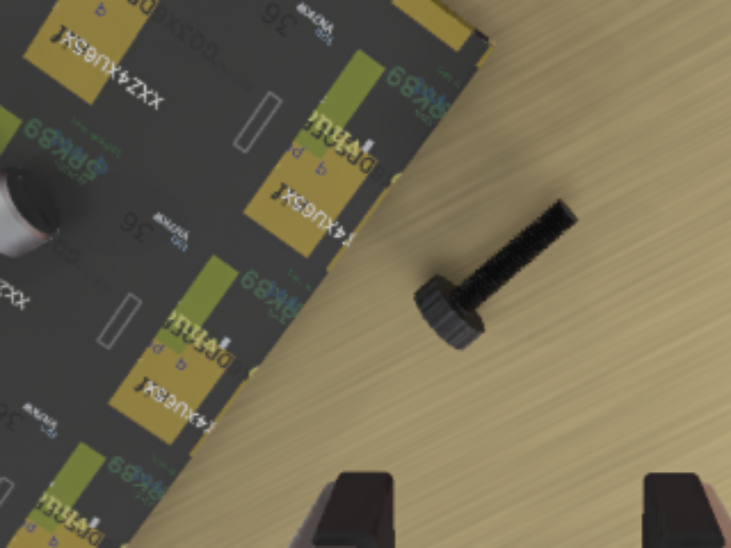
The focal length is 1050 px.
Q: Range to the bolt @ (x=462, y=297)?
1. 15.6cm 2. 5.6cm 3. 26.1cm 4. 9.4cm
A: 3. 26.1cm
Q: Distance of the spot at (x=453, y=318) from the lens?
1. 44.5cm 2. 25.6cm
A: 2. 25.6cm
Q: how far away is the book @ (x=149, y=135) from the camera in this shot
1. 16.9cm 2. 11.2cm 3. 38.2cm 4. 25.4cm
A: 4. 25.4cm
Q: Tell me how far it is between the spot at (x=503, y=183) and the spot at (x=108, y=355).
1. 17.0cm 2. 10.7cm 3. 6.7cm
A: 2. 10.7cm
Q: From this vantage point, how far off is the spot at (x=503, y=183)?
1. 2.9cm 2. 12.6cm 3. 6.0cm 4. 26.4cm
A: 4. 26.4cm
